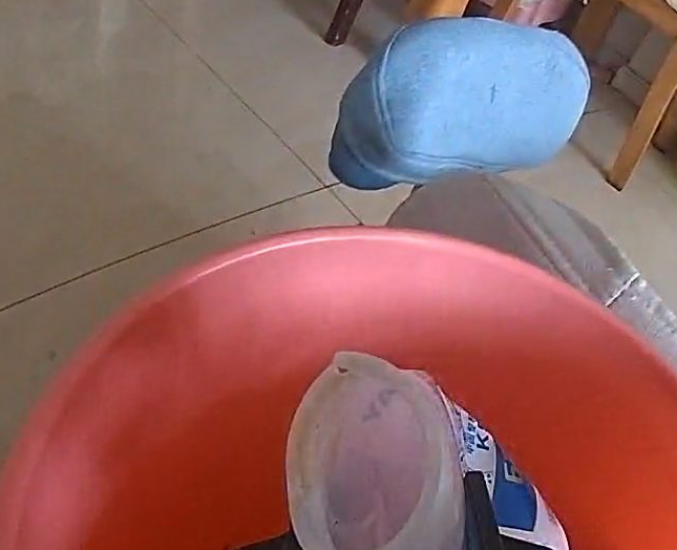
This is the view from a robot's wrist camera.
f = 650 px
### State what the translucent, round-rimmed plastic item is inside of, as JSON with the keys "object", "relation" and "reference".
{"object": "translucent round-rimmed plastic item", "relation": "in", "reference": "reddish-pink bucket"}

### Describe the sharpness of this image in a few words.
somewhat soft and slightly blurry

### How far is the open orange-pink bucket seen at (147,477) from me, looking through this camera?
That's 0.165m.

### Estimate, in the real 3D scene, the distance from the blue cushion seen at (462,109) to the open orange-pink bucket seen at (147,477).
Looks like 0.342m.

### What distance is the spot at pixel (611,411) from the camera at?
0.199m from the camera.

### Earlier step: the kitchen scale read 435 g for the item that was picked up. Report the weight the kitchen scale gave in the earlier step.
435 g

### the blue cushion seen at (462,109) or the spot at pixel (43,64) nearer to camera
The blue cushion seen at (462,109) sits closer.

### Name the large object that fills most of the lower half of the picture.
a round reddish-pink bucket or basin

